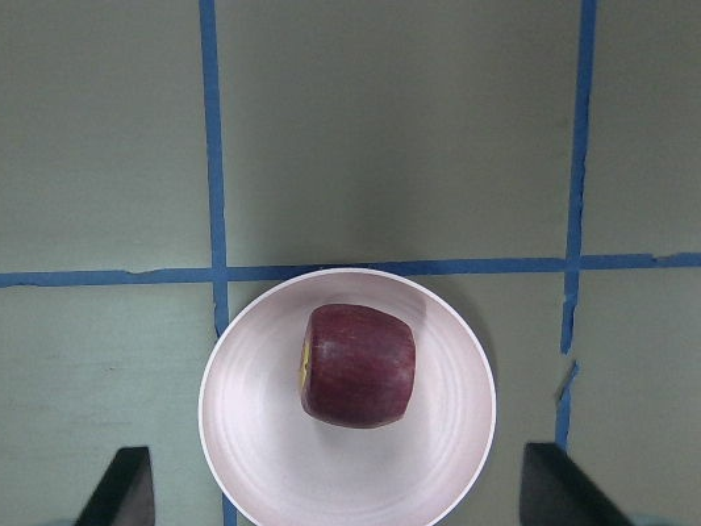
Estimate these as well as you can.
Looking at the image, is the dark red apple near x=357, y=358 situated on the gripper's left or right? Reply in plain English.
It's right for the dark red apple near x=357, y=358.

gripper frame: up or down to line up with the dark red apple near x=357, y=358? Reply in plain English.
You'd move down.

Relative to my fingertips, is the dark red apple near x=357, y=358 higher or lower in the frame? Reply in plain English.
In the frame, the dark red apple near x=357, y=358 appears higher than the fingertips.

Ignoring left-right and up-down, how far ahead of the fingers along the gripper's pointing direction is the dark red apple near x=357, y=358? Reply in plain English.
Estimated 189 millimetres.

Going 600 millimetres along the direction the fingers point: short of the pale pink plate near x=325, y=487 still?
No

